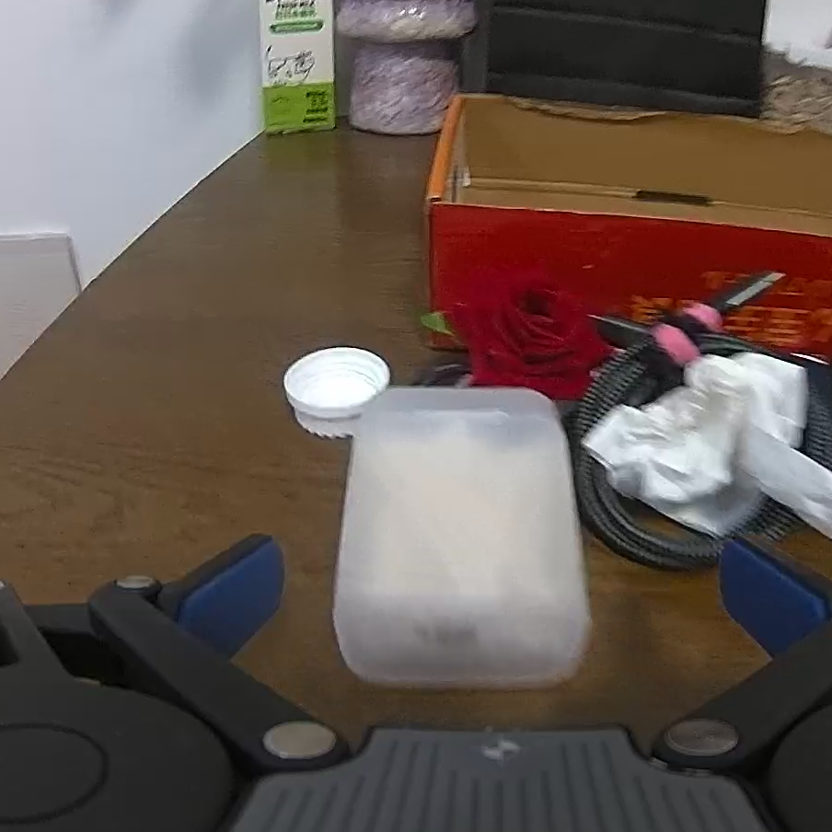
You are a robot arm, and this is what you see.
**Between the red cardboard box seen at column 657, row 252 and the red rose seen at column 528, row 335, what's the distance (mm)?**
Best guess: 74mm.

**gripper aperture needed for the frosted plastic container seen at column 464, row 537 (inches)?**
Probably around 2.5in.

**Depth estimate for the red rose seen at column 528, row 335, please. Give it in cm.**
It's about 25.2cm away.

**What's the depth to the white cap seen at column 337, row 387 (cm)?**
I'd estimate 26.3cm.

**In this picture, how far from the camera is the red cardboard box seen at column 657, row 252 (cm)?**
The red cardboard box seen at column 657, row 252 sits about 28.4cm away.

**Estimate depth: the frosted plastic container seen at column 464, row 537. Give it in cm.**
The camera is 17.5cm from the frosted plastic container seen at column 464, row 537.

